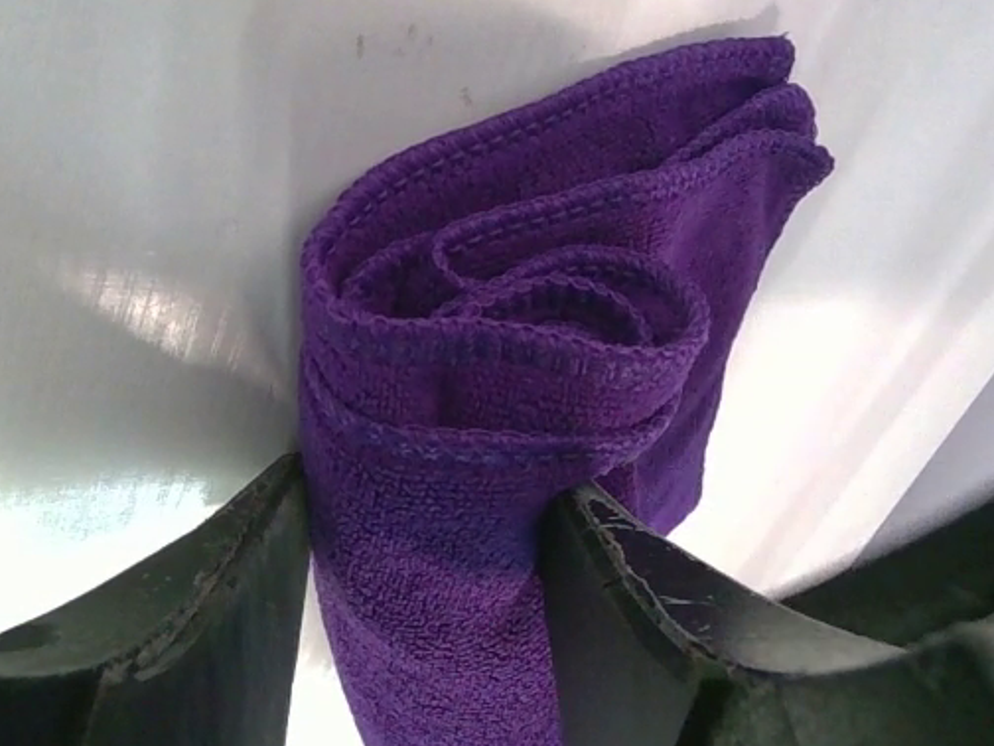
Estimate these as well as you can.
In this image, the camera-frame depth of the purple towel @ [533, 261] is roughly 141 millimeters.
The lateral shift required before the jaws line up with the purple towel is 18 millimeters to the right.
